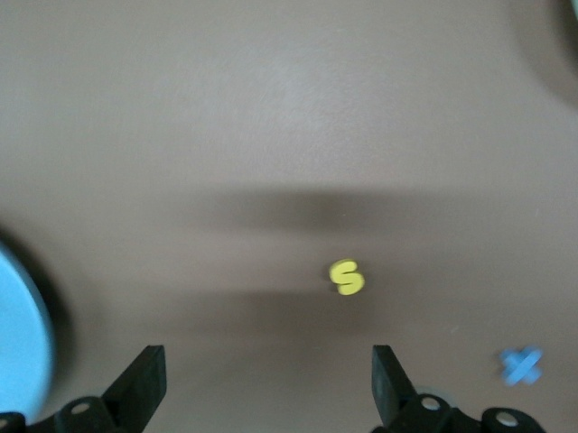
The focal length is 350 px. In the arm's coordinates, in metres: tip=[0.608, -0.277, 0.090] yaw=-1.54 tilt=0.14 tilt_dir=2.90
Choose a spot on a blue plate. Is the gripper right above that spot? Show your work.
Blue plate: pixel (27, 340)
Going straight down, the gripper lands at: (282, 275)
Error right in the image ≈ -0.192 m
Error up in the image ≈ -0.044 m
Image right, in the arm's axes = (cos(yaw), sin(yaw)) = (cos(-1.54), sin(-1.54)) = (0.031, -1.000)
Image up, in the arm's axes = (-sin(yaw), cos(yaw)) = (1.000, 0.031)
Move = error right · image right + error up · image up = -0.192 · (0.031, -1.000) + (-0.044) · (1.000, 0.031) = (-0.050, 0.191) m
New position = tip + move = (0.608, -0.277) + (-0.050, 0.191) = (0.558, -0.086) m
Distance to move = √((-0.050)² + 0.191²) = 0.197 m
Lined up (within 0.02 m)? 0.197 ≥ 0.02, so no
